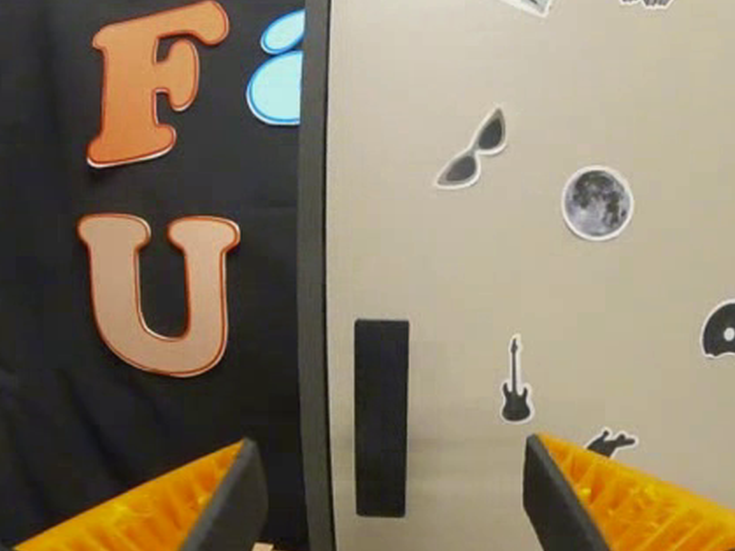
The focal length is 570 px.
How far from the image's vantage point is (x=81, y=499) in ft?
3.109

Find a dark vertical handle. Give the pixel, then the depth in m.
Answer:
[381,418], 0.323 m

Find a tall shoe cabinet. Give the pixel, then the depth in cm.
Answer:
[576, 81], 29.6 cm

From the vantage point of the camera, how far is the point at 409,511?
0.333 m

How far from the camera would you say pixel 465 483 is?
327 millimetres

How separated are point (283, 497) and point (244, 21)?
91.4cm

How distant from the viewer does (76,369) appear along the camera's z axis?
94.0 centimetres

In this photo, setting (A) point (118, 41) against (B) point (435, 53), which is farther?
(A) point (118, 41)

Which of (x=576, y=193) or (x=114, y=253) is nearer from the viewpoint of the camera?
(x=576, y=193)

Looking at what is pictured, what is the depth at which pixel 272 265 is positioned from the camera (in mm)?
864

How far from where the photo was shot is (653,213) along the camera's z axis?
0.298 meters

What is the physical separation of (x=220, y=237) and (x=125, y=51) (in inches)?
16.95

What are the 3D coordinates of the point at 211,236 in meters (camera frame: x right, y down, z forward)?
(-0.242, -0.066, 0.868)

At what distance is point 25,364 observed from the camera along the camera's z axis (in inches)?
36.07

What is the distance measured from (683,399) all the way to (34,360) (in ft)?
3.332

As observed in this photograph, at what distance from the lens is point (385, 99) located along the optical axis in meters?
0.309

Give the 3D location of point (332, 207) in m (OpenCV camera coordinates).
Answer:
(-0.020, -0.043, 0.319)

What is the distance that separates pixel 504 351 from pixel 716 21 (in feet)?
0.892
